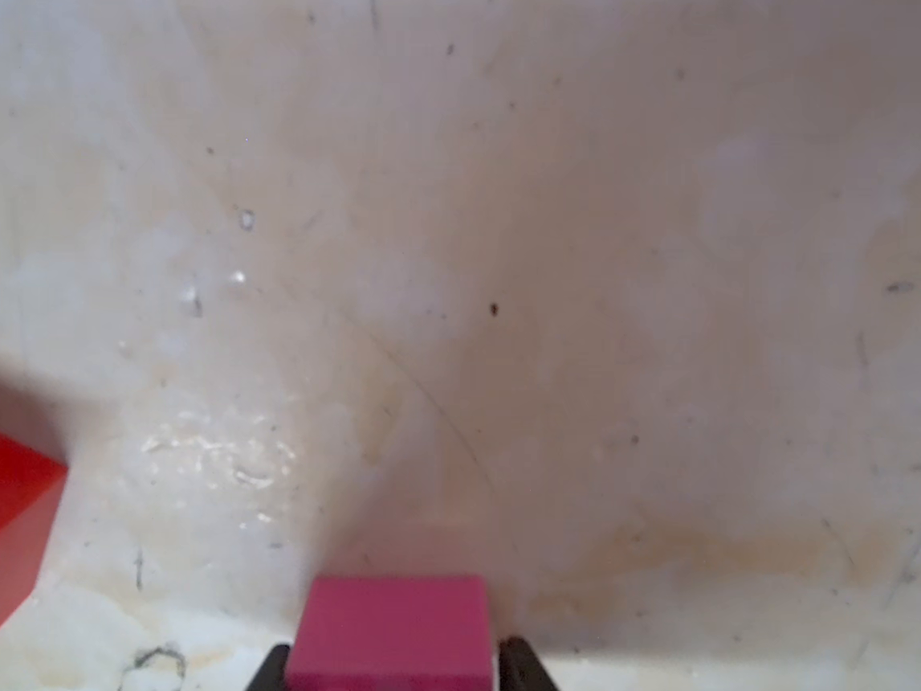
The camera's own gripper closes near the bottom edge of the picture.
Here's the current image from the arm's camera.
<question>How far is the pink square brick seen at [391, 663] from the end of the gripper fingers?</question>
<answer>1.7 centimeters.</answer>
